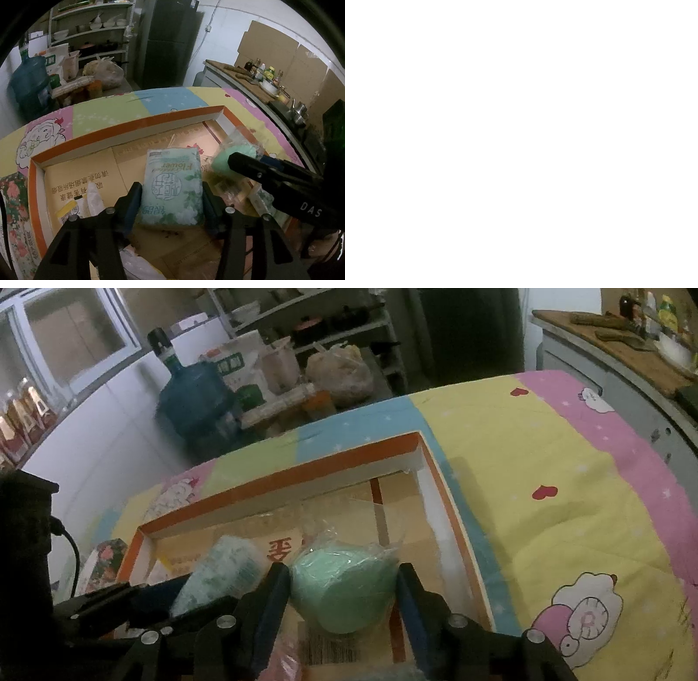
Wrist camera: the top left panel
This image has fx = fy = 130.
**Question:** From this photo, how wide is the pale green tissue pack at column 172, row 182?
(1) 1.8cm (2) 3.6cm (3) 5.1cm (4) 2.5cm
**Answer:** 3

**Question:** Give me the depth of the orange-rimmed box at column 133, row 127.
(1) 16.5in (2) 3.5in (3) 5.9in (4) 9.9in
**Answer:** 3

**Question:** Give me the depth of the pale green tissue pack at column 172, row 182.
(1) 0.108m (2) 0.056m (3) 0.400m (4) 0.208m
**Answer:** 1

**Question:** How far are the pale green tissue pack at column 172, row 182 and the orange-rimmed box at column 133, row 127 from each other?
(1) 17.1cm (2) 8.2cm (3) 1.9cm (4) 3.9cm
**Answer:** 2

